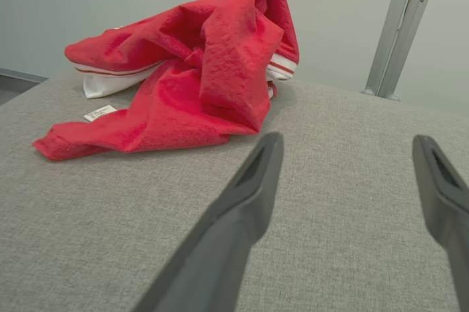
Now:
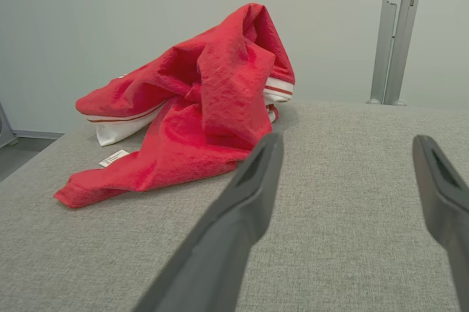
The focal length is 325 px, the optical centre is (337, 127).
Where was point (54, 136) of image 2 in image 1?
[35, 79]
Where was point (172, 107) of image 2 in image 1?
[170, 69]
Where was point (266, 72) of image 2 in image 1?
[272, 47]
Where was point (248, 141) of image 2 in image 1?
[245, 116]
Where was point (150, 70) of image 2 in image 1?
[151, 27]
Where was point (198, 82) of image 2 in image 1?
[200, 47]
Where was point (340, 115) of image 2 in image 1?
[338, 102]
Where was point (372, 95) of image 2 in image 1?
[368, 85]
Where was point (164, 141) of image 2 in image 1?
[156, 103]
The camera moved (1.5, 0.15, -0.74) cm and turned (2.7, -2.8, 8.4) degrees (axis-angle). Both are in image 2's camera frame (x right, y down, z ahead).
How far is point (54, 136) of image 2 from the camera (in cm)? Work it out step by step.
Same point in image 1: (35, 79)
Lens distortion: too large to triangulate
Depth ~ 85.2 cm
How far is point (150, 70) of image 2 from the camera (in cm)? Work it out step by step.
Same point in image 1: (151, 27)
Lens distortion: small
Corrected for the turn = (151, 27) rotated by (-2.7, 2.8, -8.4) degrees = (162, 72)
Shift in x = 162 - 150 = 12 px
Pixels from centre = 162 - 337 = -175 px
Depth = (focal length * move right - pixels from centre * move ahead) / shift = (325 * 1.5 - (-175) * (-0.74)) / 12 = (487.5 - 129.5) / 12 = 358 / 12 = 29.8 cm
